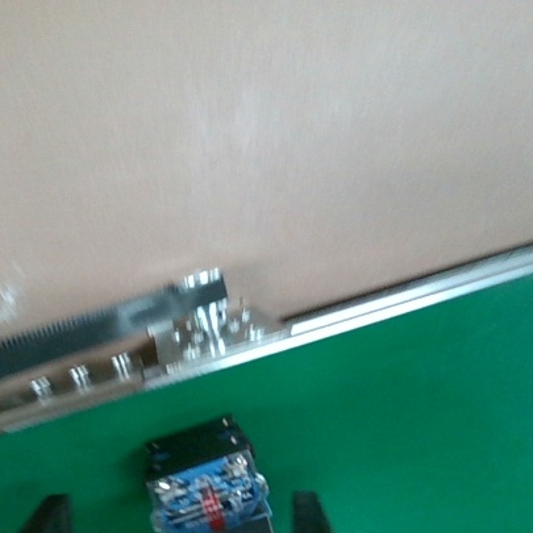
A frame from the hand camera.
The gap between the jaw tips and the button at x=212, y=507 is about 0.011m.
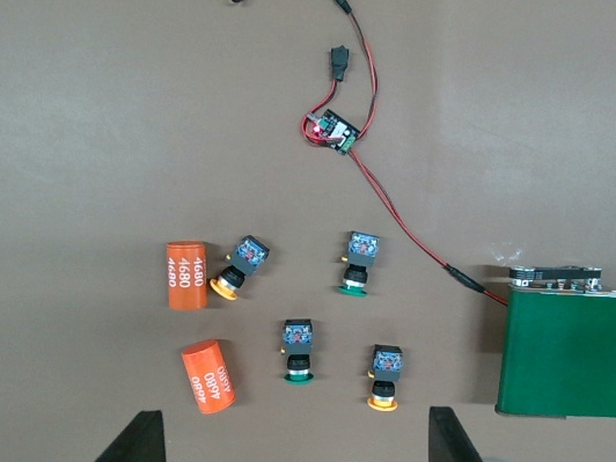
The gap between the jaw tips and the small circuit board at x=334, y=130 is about 0.430m.
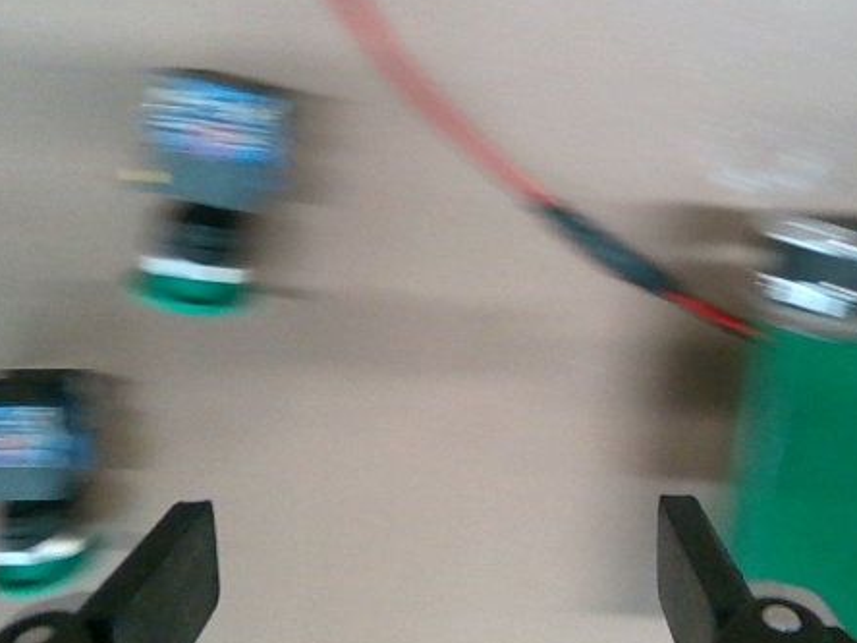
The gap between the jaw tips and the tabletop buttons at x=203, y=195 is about 0.133m.
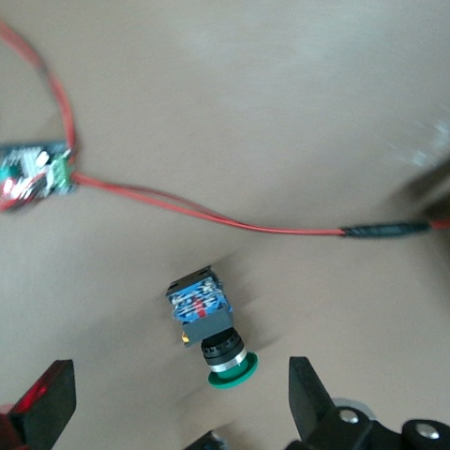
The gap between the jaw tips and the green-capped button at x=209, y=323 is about 0.079m.
